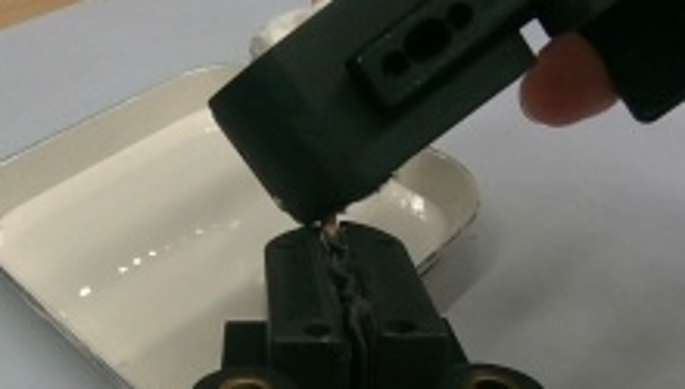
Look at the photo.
camera range to the spot at x=434, y=98: 9.6 cm
distant one of the spot at x=565, y=340, the spot at x=322, y=166: the spot at x=565, y=340
the spot at x=101, y=346 range from camera: 20.3 cm
